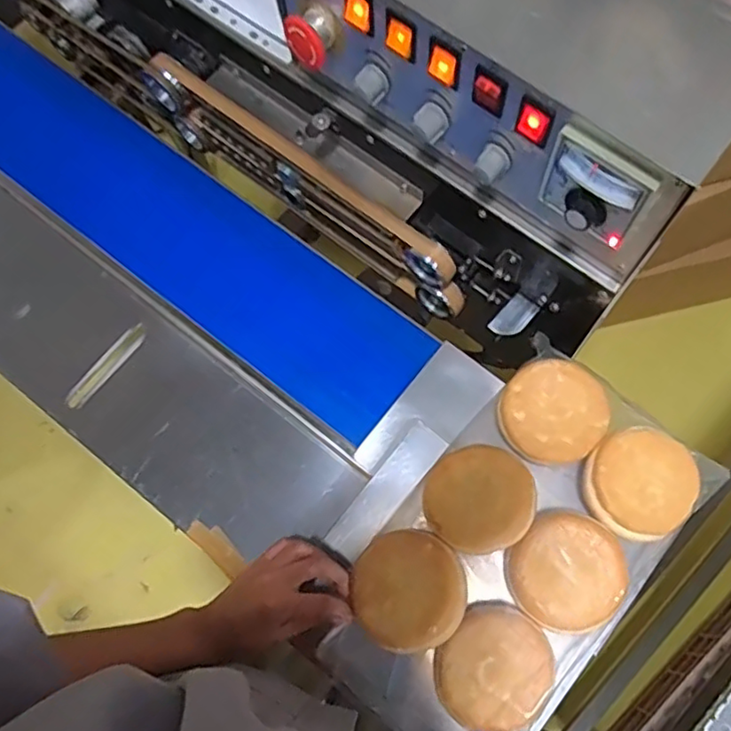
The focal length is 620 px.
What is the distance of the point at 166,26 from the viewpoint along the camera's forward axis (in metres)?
0.673

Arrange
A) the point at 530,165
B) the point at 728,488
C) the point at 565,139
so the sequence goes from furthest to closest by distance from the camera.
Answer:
the point at 728,488
the point at 530,165
the point at 565,139

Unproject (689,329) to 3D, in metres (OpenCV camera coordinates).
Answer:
(0.755, -0.080, 1.380)

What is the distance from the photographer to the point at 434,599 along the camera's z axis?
48.8 cm

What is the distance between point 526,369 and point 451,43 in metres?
0.273

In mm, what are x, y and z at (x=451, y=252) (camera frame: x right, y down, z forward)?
(81, -103, 575)

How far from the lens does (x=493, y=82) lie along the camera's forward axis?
41.7cm

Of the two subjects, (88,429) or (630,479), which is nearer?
(630,479)

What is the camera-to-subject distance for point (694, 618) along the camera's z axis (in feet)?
3.575

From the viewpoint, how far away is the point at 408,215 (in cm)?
59.7

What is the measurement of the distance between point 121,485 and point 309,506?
1077 millimetres

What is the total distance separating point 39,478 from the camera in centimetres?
151.7

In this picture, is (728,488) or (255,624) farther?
(728,488)

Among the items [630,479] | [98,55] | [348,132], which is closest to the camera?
[630,479]

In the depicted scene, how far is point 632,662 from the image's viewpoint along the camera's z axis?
1.054 m

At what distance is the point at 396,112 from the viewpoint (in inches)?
20.04

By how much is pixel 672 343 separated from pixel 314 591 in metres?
1.144

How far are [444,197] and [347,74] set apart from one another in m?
0.132

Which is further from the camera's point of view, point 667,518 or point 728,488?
point 728,488

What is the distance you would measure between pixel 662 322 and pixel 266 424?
1082mm

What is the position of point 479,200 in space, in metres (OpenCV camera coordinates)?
(0.099, -0.137, 0.527)

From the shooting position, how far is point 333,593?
19.81 inches

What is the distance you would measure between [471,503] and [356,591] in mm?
125
